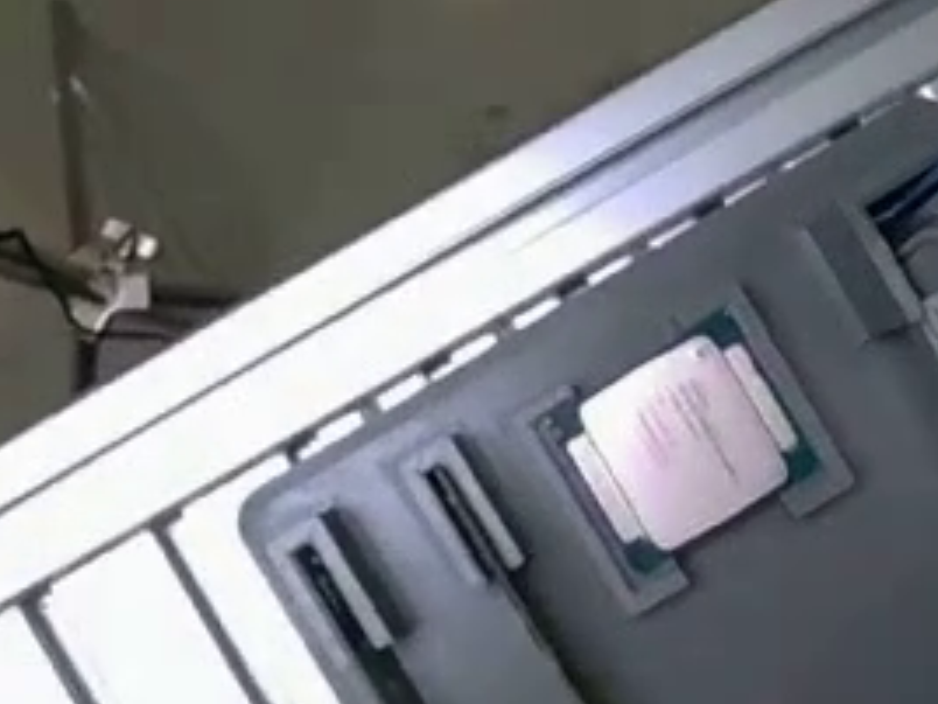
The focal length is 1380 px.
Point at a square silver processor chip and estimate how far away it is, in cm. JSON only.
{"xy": [684, 443], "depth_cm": 33.0}
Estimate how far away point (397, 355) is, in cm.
35.0
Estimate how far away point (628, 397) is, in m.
0.329
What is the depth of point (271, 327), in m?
0.350
